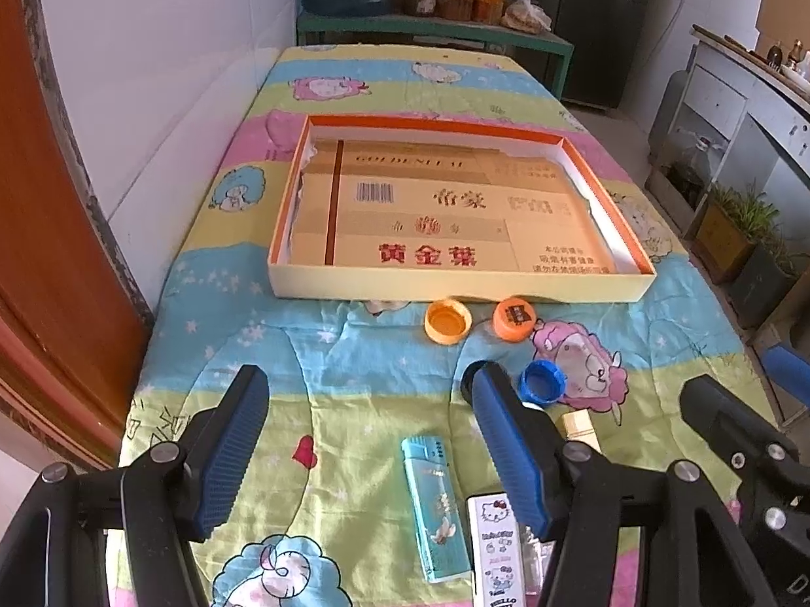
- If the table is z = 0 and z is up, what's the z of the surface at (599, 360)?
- 0.000 meters
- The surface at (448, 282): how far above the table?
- 0.022 meters
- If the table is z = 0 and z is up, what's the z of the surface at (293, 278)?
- 0.022 meters
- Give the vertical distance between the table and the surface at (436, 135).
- 0.016 meters
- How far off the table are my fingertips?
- 0.100 meters
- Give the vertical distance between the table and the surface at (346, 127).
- 0.020 meters
